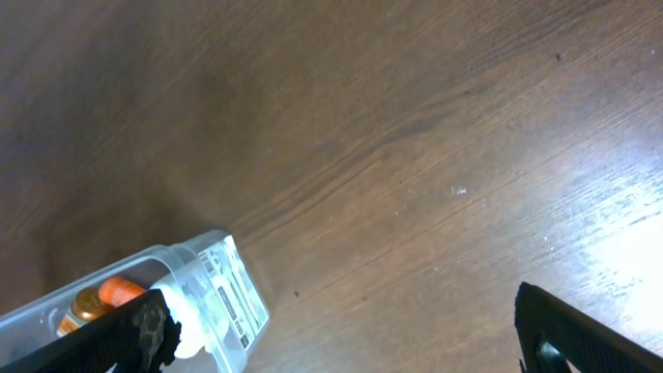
[INFO] required lateral move for the orange cylindrical vitamin tube: Left
[INFO] the container at pixel (201, 262) fingertip range: 0.210 m
